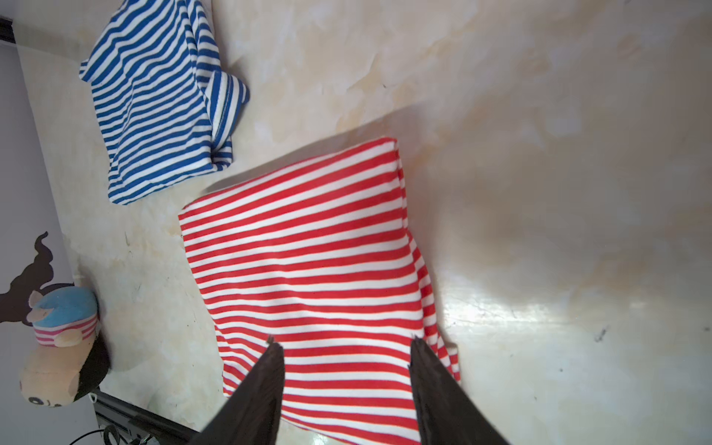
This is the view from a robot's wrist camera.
which one closer to camera, the spot at <288, 72> or the spot at <439, 421>?
1: the spot at <439, 421>
2: the spot at <288, 72>
Answer: 1
I'd like the distance from the camera to the spot at <119, 17>.
1: 14.5 inches
2: 9.8 inches
Answer: 2
what depth is the spot at <76, 376> at
1: 15.5 inches
2: 9.3 inches
Answer: 1
What is the distance between the camera and the spot at <518, 95>?
1: 43.9 inches
2: 4.7 inches
3: 20.8 inches
4: 9.8 inches
Answer: 2
